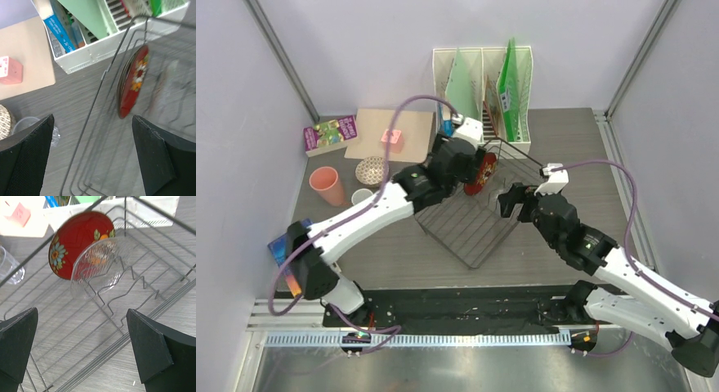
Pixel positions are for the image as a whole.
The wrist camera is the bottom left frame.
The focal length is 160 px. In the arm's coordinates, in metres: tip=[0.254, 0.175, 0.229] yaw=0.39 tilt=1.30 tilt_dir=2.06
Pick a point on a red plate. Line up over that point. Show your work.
Red plate: at (71, 241)
Spot straight below the gripper: (117, 340)
Gap right in the picture ≈ -0.058 m
Gap up in the picture ≈ 0.180 m
Picture right, in the arm's axes = (cos(yaw), sin(yaw)) = (cos(0.39), sin(0.39)) = (0.925, 0.380)
Picture up, in the arm's axes = (-sin(yaw), cos(yaw)) = (-0.380, 0.925)
Move = gap right * picture right + gap up * picture up = -0.058 * (0.925, 0.380) + 0.180 * (-0.380, 0.925) = (-0.122, 0.144) m
Goal = tip + move = (0.254, 0.175) + (-0.122, 0.144) = (0.132, 0.319) m
Length of the move = sqrt((-0.122)^2 + 0.144^2) = 0.189 m
Lined up to begin with (within 0.02 m)? 0.189 >= 0.02, so no
